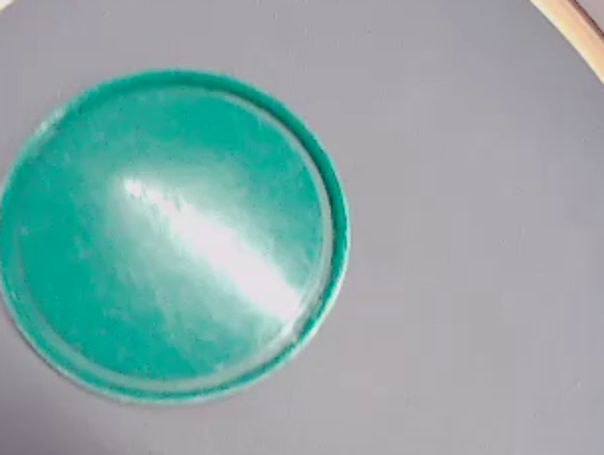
lid (x, y):
(172,234)
